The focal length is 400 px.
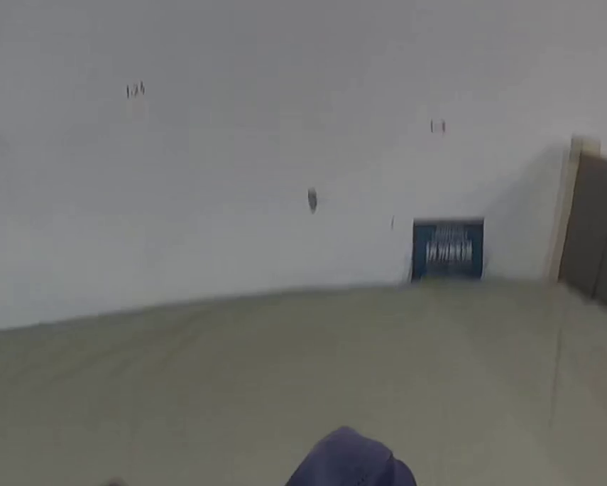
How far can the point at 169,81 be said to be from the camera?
0.762 m

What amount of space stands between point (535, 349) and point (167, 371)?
59.5 cm

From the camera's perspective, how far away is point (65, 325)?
0.803 metres

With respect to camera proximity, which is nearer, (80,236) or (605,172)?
(605,172)

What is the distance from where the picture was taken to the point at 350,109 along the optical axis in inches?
31.70

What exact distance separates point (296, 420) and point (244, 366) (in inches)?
5.96

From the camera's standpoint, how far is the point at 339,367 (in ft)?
1.874

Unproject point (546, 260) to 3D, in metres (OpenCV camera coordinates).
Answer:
(0.618, 0.014, 0.919)

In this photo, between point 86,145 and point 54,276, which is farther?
point 54,276

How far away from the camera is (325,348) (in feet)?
2.043

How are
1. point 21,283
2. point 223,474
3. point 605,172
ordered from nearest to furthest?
point 223,474, point 605,172, point 21,283

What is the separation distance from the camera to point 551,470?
33.9 centimetres

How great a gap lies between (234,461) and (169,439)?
101mm

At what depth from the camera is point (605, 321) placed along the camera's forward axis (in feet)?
1.968

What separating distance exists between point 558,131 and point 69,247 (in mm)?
1158

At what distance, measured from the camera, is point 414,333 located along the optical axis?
2.111ft

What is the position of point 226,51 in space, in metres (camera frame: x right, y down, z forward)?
(-0.150, -0.385, 0.754)

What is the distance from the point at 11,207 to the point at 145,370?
0.565m

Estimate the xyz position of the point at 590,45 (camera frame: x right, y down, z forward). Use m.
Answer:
(0.654, -0.526, 0.755)

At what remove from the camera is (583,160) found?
2.438 ft

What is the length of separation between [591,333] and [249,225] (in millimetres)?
705

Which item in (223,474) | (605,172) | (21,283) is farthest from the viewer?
(21,283)

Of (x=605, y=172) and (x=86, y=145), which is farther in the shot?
(x=86, y=145)
